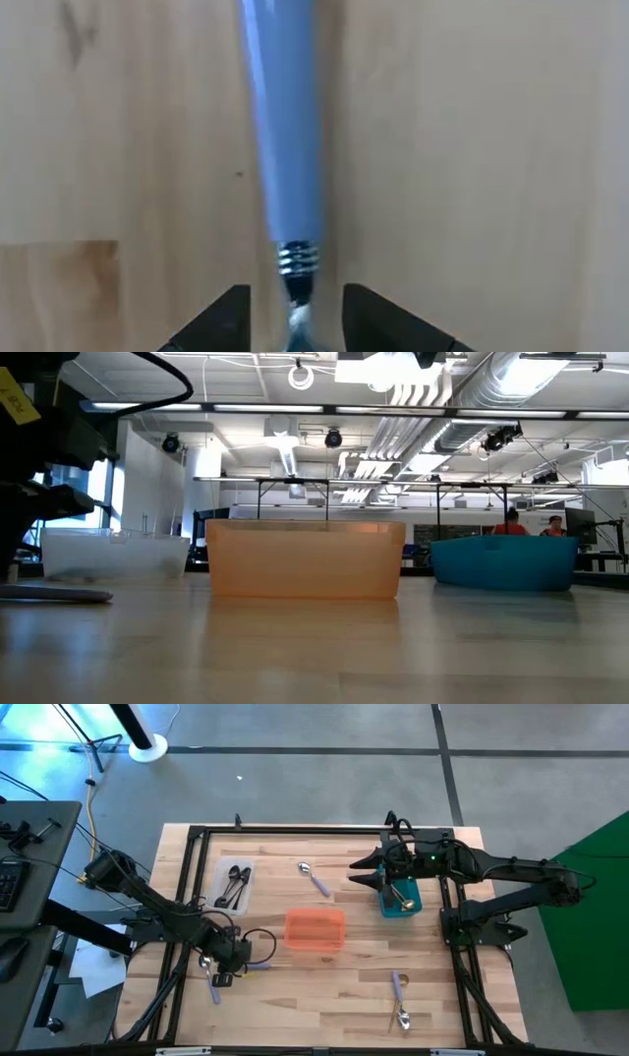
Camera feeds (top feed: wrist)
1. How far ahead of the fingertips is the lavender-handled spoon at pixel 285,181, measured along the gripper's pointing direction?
Roughly 11 mm ahead of the tips.
